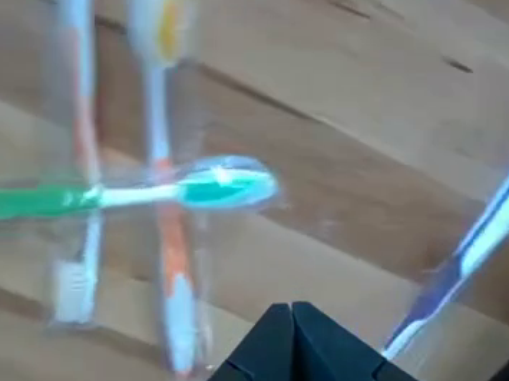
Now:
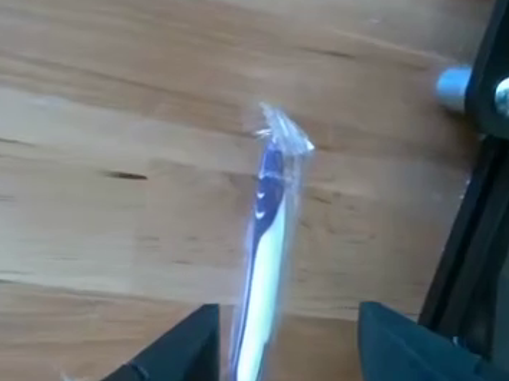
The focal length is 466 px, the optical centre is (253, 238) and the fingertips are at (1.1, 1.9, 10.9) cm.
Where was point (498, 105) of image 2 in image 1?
out of view
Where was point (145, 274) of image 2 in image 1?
[429, 153]
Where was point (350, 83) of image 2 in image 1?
out of view
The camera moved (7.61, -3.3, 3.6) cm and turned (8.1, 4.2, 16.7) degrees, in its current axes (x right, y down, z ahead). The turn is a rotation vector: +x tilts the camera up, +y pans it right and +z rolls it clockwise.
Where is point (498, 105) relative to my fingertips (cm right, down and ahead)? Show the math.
Match in image 1: out of view, so can't triangulate
Estimated depth ≈ 10.9 cm
Right of the camera = (x − centre x) × depth / focal length = (498 − 253) × 10.9 / 466 = 5.7 cm
Down from the camera = (y − centre y) × depth / focal length = (105 − 238) × 10.9 / 466 = -3.1 cm
From the fingertips = (right, down, depth) − fingertips = (5.7, -3.1, 10.9) − (1.1, 1.9, 10.9) = (4.6, -5.0, 0.0) cm
Between the fingers? no
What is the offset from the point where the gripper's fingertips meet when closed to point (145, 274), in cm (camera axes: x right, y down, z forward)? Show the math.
Match in image 1: (429, 153)
Lens distortion: small
Corrected for the turn = (429, 153) rotated by (-8.1, -4.2, -16.7) degrees = (367, 180)
Shift in x = 367 − 145 = 222 px
Pixels from centre = 367 − 253 = 114 px
Depth = (focal length × move right − pixels from centre × move ahead) / shift = (466 × 7.61 − 114 × 3.6) / 222 = (3546.26 − 410.4) / 222 = 3135.86 / 222 = 14.1 cm
Right of the camera = (x − centre x) × depth / focal length = (145 − 253) × 14.1 / 466 = -3.3 cm
Down from the camera = (y − centre y) × depth / focal length = (274 − 238) × 14.1 / 466 = 1.1 cm
From the fingertips = (right, down, depth) − fingertips = (-3.3, 1.1, 14.1) − (1.1, 1.9, 10.9) = (-4.4, -0.8, 3.2) cm
Between the fingers? no
